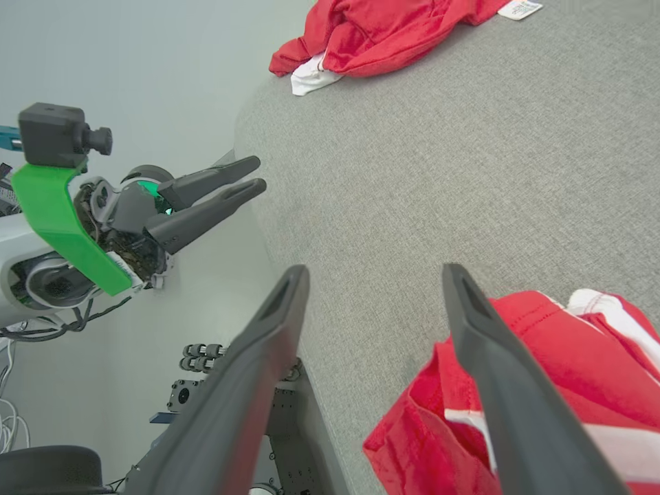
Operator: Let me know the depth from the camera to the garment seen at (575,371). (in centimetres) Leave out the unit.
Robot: 11.7
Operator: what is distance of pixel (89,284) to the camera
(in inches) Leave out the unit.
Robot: 9.4
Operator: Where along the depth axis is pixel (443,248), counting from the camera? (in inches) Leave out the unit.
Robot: 9.2
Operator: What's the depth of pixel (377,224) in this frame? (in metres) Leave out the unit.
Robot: 0.275
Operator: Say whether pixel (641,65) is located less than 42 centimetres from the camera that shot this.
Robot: Yes
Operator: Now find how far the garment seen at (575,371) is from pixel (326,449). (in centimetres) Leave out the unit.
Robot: 20.6
